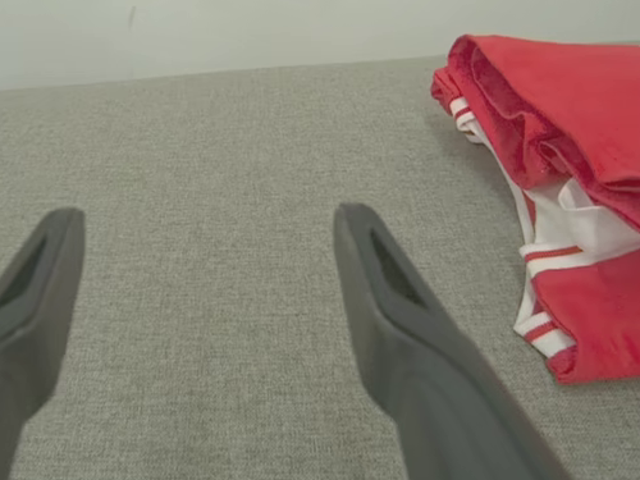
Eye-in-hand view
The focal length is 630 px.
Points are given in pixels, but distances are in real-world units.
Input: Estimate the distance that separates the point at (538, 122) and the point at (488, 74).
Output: roughly 49 mm
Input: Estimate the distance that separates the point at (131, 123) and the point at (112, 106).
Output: roughly 35 mm
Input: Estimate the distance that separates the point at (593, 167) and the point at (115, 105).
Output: roughly 287 mm
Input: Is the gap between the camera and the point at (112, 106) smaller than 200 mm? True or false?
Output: false
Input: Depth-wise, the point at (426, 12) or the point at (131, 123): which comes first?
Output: the point at (131, 123)
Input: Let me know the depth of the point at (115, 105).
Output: roughly 393 mm
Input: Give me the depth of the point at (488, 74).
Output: roughly 293 mm
